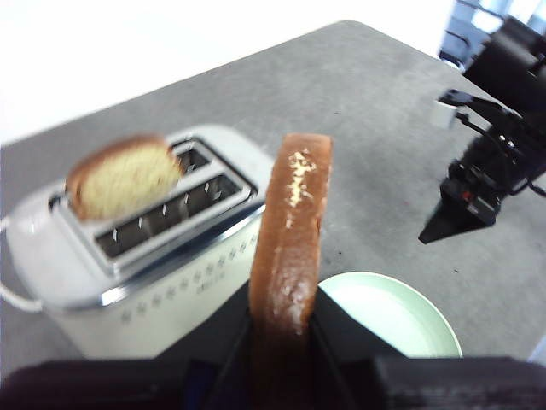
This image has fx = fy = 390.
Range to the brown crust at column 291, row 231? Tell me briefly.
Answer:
Roughly 9.7 cm.
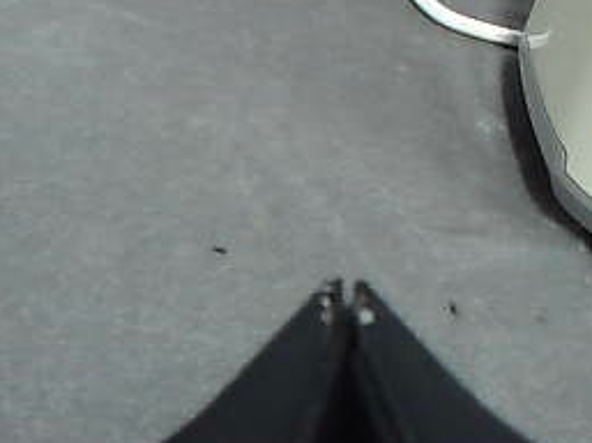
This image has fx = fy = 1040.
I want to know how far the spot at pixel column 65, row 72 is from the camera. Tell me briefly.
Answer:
Depth: 37.6 cm.
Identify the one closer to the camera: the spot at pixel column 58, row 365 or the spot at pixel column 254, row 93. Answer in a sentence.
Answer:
It's the spot at pixel column 58, row 365.
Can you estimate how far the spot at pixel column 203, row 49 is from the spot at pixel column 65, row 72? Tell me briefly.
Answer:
Just about 5.7 cm.
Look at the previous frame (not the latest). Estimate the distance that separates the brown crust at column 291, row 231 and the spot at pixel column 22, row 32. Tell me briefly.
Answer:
Just about 69.4 cm.
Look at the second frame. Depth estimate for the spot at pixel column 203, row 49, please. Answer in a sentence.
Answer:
It's roughly 40.5 cm from the lens.
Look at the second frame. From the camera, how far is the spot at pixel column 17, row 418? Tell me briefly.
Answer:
Somewhere near 26.3 cm.
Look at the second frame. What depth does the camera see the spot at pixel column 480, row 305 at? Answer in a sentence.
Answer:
The spot at pixel column 480, row 305 sits about 32.6 cm away.
